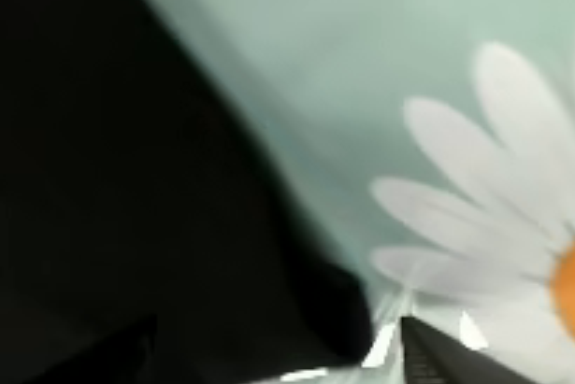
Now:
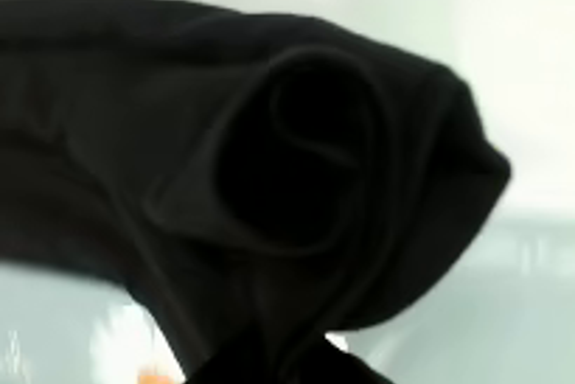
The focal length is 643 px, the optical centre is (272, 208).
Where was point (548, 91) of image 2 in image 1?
out of view
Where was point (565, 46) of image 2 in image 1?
out of view
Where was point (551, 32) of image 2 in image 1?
out of view
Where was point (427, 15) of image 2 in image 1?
out of view
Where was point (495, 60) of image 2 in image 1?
out of view
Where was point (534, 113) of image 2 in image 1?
out of view
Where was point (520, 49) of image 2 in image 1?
out of view
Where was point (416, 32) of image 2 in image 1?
out of view
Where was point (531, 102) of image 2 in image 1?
out of view
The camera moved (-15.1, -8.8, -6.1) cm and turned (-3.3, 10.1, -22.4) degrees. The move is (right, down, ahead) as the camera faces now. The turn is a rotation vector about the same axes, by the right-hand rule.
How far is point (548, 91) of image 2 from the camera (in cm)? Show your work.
Match in image 1: out of view, so can't triangulate
Estimated depth ≈ 21.5 cm
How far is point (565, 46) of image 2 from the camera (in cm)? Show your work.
Match in image 1: out of view, so can't triangulate
Estimated depth ≈ 20.6 cm
